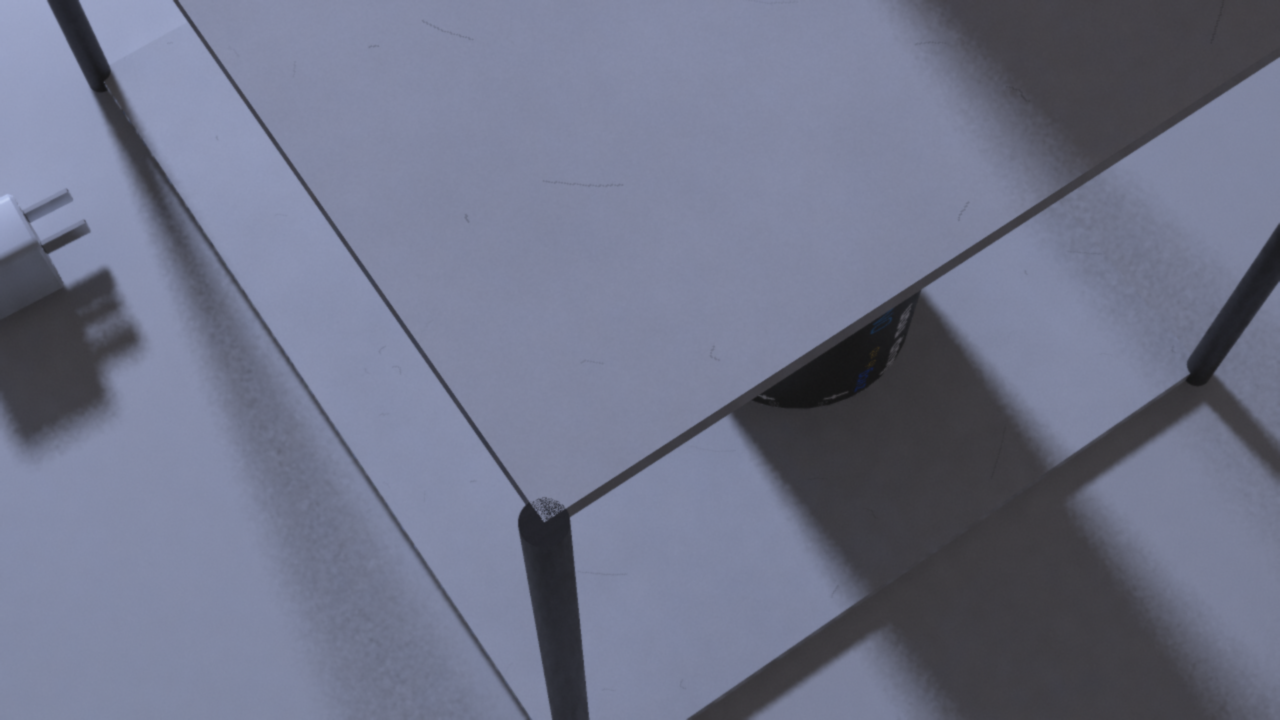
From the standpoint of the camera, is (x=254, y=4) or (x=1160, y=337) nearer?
(x=254, y=4)

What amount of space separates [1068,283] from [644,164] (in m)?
0.296

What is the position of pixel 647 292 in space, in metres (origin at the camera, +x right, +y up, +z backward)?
(0.001, 0.012, -0.350)

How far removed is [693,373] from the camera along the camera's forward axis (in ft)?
1.127

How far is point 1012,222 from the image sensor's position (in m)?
0.357

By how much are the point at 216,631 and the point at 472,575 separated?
7.8cm

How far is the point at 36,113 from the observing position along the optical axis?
653 millimetres

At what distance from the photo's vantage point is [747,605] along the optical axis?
582 millimetres

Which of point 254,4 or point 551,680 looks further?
point 551,680

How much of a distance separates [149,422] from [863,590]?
226 mm

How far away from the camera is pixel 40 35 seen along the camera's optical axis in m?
0.664

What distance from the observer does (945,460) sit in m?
0.600

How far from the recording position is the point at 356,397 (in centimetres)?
60.8

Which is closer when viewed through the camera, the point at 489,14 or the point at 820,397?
the point at 489,14

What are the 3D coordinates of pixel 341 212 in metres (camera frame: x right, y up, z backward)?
(-0.054, 0.027, -0.356)

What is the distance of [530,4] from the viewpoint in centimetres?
37.3

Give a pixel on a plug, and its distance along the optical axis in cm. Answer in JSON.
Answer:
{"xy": [29, 254], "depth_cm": 60.0}

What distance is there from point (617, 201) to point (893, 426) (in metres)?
0.265
